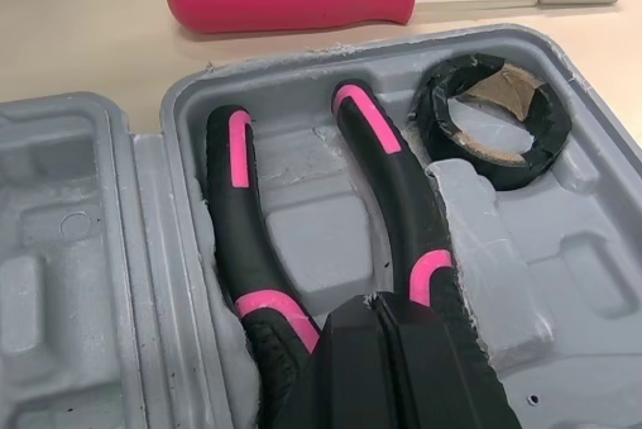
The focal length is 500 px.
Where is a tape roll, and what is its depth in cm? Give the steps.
Location: (480, 77)
Endpoints: (420, 87), (558, 150)
Size in pixels = √((558 - 420)² + (150 - 87)²) = 152 px
Physical size ≈ 4.5 cm
Distance from the camera = focal length · physical size / size in pixels = 500 · 4.5 / 152 = 14.8 cm
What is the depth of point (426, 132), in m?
0.147
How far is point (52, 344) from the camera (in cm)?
10.6
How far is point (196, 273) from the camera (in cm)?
10.9
